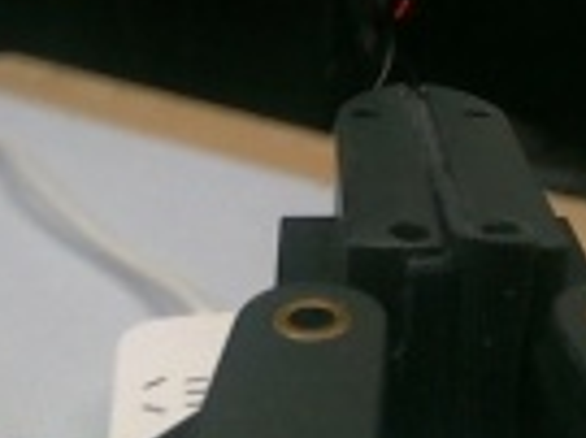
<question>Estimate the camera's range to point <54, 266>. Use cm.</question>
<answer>45.9 cm</answer>
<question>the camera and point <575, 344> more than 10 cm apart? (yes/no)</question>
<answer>no</answer>
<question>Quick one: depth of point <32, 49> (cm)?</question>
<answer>165.4 cm</answer>
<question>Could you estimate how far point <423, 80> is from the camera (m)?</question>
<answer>2.398 m</answer>
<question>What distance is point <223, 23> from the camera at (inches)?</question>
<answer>73.2 in</answer>
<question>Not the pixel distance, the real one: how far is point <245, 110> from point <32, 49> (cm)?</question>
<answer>46.4 cm</answer>
